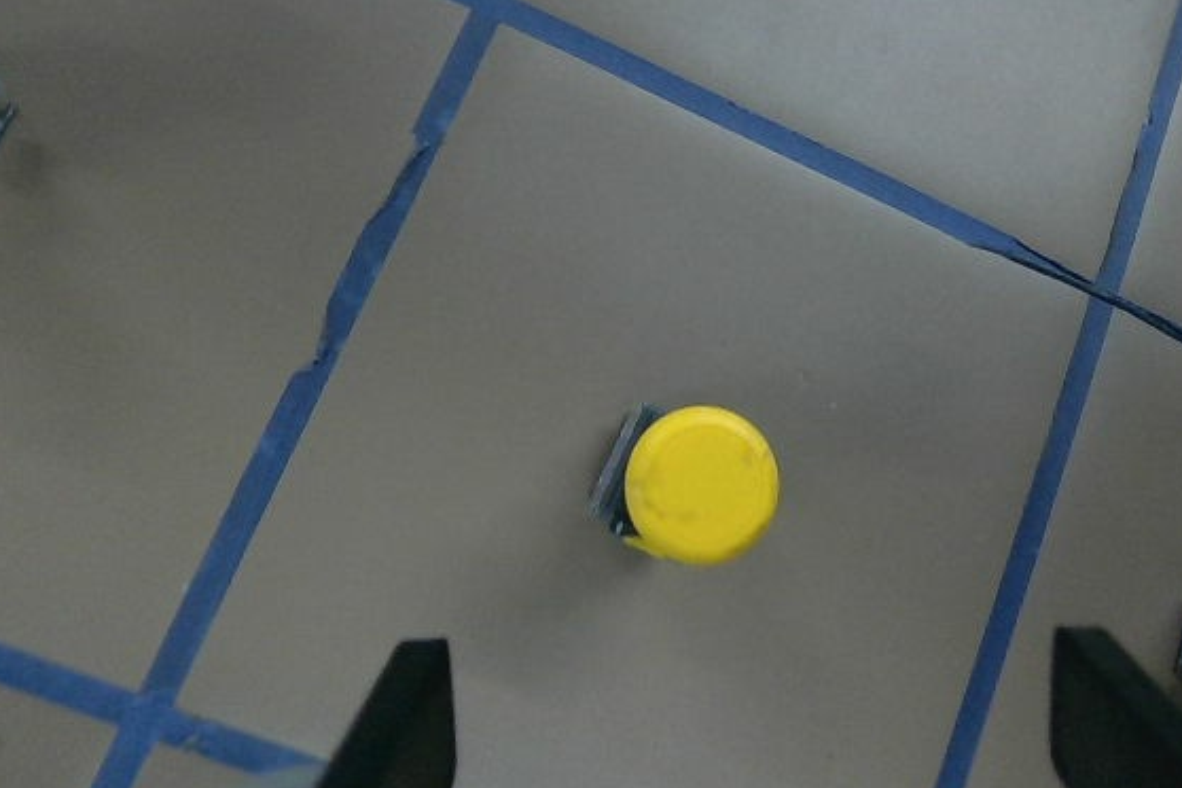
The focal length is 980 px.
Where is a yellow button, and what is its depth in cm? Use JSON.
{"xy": [702, 475], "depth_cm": 23.9}
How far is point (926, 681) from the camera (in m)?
0.32
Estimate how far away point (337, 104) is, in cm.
30.8
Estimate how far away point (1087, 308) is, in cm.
35.5
